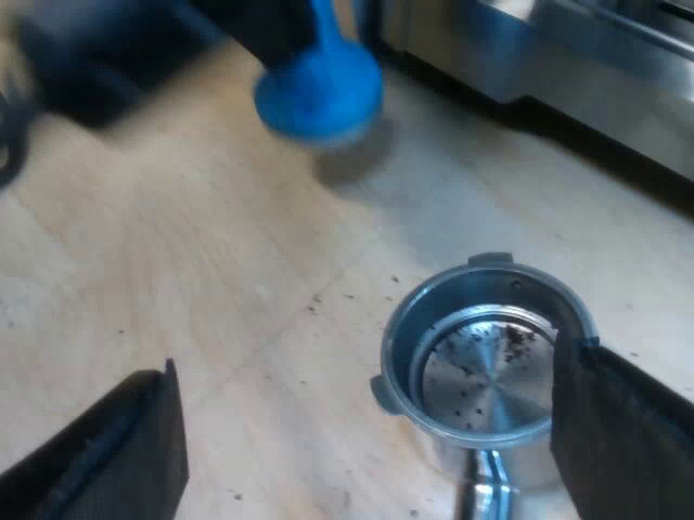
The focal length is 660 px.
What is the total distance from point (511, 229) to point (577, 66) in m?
0.062

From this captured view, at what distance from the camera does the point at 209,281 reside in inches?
10.24

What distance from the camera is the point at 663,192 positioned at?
0.828 feet

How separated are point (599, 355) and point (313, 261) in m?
0.168

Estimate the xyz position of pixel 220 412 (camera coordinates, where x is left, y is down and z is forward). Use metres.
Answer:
(0.046, 0.048, 0.226)

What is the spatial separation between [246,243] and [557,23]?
0.467 feet

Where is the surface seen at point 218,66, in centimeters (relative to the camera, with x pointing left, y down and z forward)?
(7.0, -10.5, 34.0)

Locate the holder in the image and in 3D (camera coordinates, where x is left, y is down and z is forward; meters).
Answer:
[487, 362], at (-0.040, 0.028, 0.203)

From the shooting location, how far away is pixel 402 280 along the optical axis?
0.247 meters

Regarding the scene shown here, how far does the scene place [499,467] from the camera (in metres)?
0.194

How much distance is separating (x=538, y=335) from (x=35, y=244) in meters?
0.212

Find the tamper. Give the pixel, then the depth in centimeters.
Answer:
[319, 80], 24.0 centimeters

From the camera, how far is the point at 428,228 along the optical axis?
25.9cm

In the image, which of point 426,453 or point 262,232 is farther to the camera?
point 262,232

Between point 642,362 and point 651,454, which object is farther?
point 642,362

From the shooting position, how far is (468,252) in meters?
0.249

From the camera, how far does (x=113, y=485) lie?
0.079 m

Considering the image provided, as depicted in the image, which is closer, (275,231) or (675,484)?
(675,484)

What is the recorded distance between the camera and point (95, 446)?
0.077 metres
